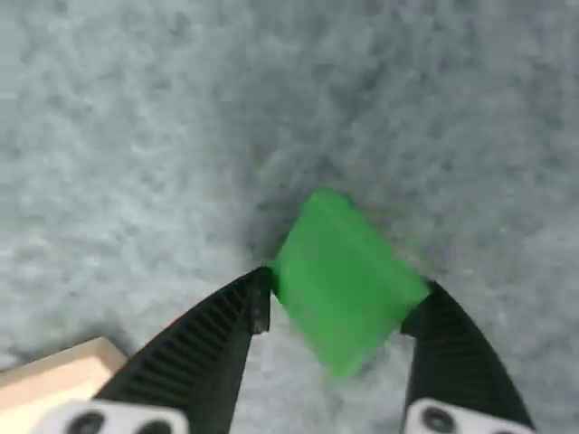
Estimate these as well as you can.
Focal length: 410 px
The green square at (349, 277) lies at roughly 99 mm from the camera.
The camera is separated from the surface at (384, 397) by 138 mm.
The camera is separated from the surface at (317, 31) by 89 mm.
